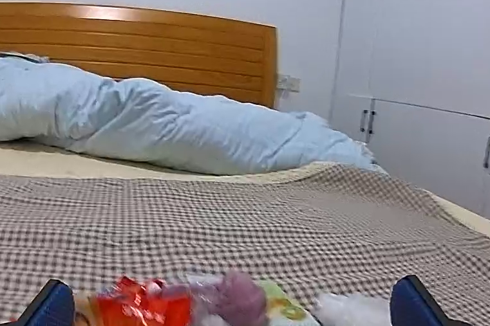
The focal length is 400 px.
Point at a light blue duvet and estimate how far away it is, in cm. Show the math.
Location: (133, 126)
Endpoints: (152, 164), (163, 84)
Size in pixels = √((163 - 152)² + (164 - 84)²) = 81 px
Physical size ≈ 22.2 cm
Depth = focal length × physical size / size in pixels = 400 × 22.2 / 81 = 109.6 cm
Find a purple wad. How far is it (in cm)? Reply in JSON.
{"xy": [243, 299], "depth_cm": 34.6}
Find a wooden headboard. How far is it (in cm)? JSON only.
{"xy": [120, 42], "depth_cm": 194.8}
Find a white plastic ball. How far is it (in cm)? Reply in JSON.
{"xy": [355, 319], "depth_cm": 36.9}
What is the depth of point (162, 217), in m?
0.675
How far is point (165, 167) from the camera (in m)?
1.072
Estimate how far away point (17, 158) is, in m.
0.985
